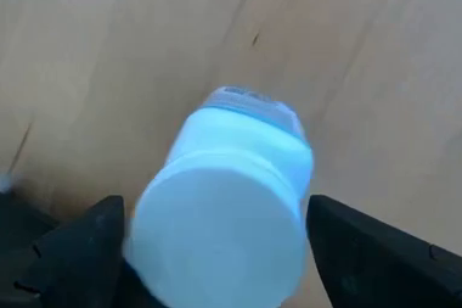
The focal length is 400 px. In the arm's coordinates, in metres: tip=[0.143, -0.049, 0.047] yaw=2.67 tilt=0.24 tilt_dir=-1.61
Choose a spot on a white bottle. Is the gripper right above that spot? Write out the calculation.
White bottle: pixel (215, 247)
Spot straight below the gripper: (213, 217)
Gap right in the image ≈ 0.000 m
Gap up in the image ≈ -0.001 m
Image right, in the arm's axes = (cos(yaw), sin(yaw)) = (cos(2.67), sin(2.67)) = (-0.891, 0.454)
Image up, in the arm's axes = (-sin(yaw), cos(yaw)) = (-0.454, -0.891)
Move = gap right · image right + gap up · image up = 0.000 · (-0.891, 0.454) + (-0.001) · (-0.454, -0.891) = (0.000, 0.001) m
Goal = tip + move = (0.143, -0.049) + (0.000, 0.001) = (0.143, -0.048) m
Length of the move = √(0.000² + 0.001²) = 0.001 m
Lined up (within 0.02 m)? 0.001 < 0.02, so yes
